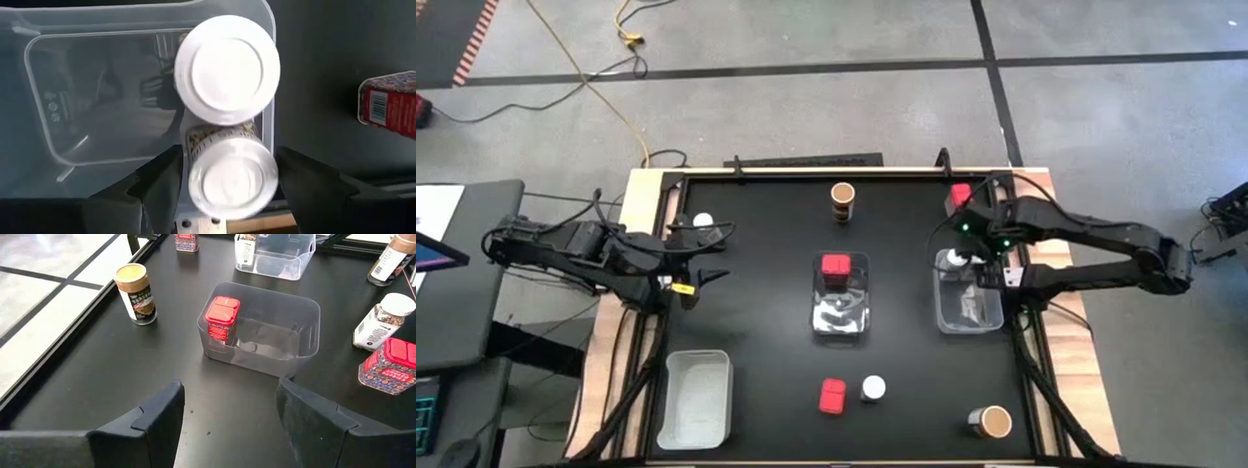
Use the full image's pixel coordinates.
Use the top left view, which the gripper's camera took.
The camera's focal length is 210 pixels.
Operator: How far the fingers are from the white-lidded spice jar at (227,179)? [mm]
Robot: 16 millimetres
